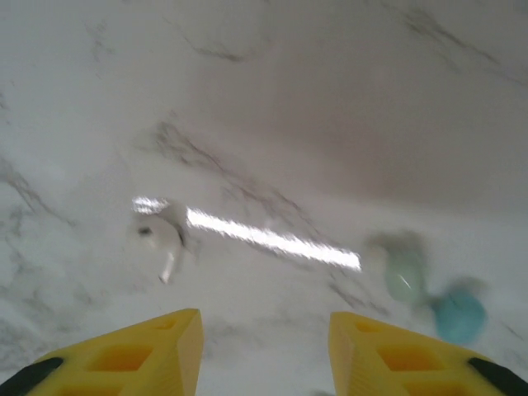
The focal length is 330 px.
In this photo, the way the pale teal earbud at (x=404, y=271) must go, left or right, to reach the white earbud at (x=161, y=238) is left.
Horizontal centring requires the deeper teal earbud at (x=459, y=315) to move toward the left.
Sliding the white earbud at (x=161, y=238) over to the deeper teal earbud at (x=459, y=315) would move it in the image in this vertical direction: down.
